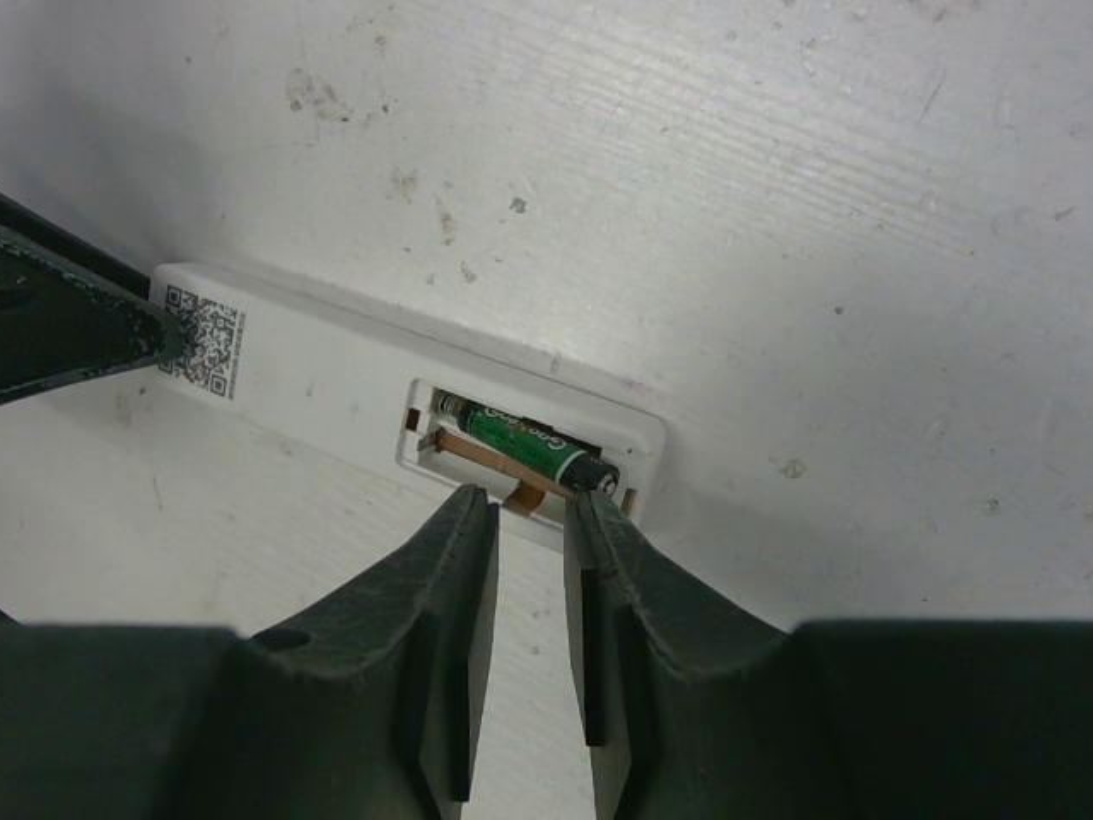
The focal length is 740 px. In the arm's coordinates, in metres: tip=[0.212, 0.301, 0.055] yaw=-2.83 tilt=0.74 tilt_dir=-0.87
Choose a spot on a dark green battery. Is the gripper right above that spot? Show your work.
Dark green battery: at (516, 436)
Spot straight below the gripper: (577, 459)
Offset right in the picture ≈ -0.015 m
Offset up in the picture ≈ 0.005 m
Picture right, in the arm's axes = (cos(yaw), sin(yaw)) = (cos(-2.83), sin(-2.83)) = (-0.952, -0.307)
Picture up, in the arm's axes = (-sin(yaw), cos(yaw)) = (0.307, -0.952)
Move = offset right × picture right + offset up × picture up = -0.015 × (-0.952, -0.307) + 0.005 × (0.307, -0.952) = (0.016, 0.000) m
New position = tip + move = (0.212, 0.301) + (0.016, 0.000) = (0.228, 0.301) m
Length of the move = √(0.016² + 0.000²) = 0.016 m
Lined up (within 0.02 m)? 0.016 < 0.02, so yes
